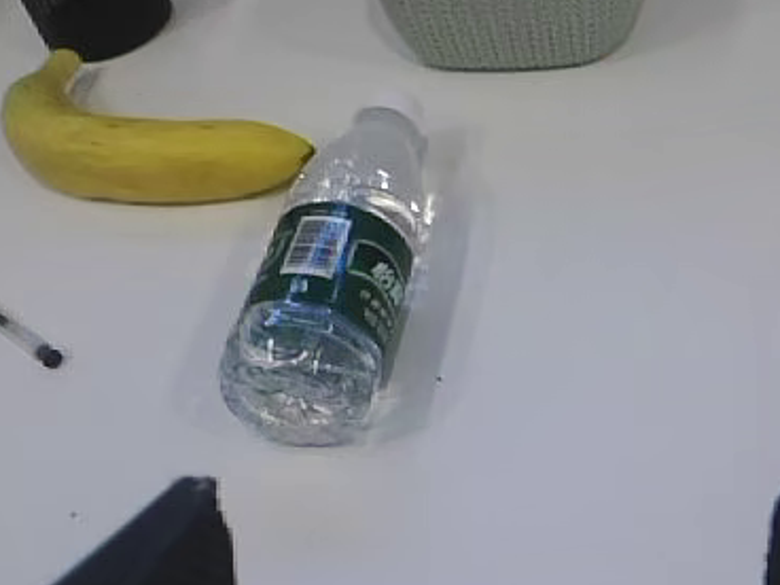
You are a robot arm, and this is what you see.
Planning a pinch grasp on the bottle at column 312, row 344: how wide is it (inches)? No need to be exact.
Around 2 inches.
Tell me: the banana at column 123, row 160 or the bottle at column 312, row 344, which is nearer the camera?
The bottle.
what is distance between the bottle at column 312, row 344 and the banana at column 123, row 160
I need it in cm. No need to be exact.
Around 19 centimeters.
